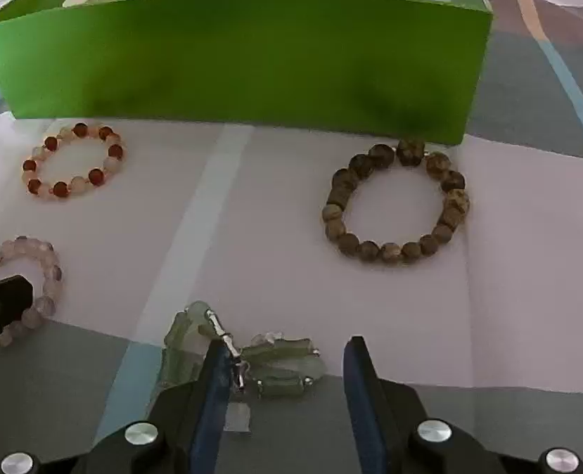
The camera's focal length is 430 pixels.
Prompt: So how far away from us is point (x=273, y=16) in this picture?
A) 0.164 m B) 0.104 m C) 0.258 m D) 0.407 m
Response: A

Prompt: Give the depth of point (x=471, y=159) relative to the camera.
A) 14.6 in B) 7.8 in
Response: B

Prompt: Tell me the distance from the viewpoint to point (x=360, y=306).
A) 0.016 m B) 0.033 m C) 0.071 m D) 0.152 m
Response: D

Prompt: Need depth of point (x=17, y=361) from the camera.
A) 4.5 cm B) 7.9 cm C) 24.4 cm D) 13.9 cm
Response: D

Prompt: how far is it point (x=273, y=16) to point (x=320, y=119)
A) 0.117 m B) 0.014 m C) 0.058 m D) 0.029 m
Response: C

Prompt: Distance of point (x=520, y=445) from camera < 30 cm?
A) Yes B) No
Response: A

